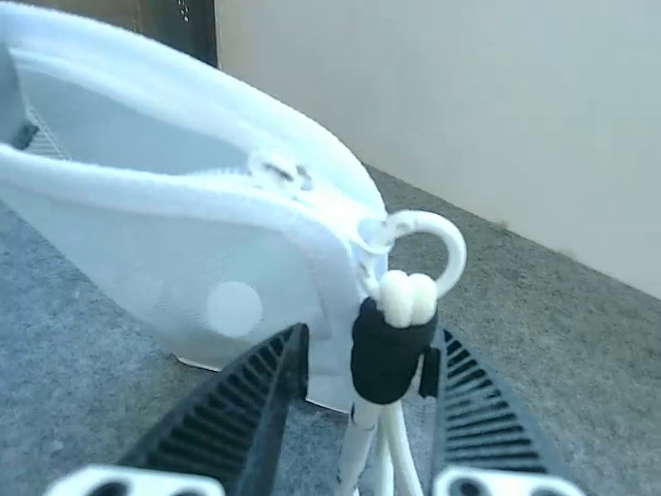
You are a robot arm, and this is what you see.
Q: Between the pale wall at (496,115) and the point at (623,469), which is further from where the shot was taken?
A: The pale wall at (496,115).
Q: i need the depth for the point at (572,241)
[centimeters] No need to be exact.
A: 42 cm.
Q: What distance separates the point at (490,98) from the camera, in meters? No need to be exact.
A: 0.43 m.
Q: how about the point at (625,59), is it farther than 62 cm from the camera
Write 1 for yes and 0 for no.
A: 0
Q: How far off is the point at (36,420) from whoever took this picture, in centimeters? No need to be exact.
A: 24 cm.
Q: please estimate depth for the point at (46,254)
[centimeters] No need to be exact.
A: 35 cm.
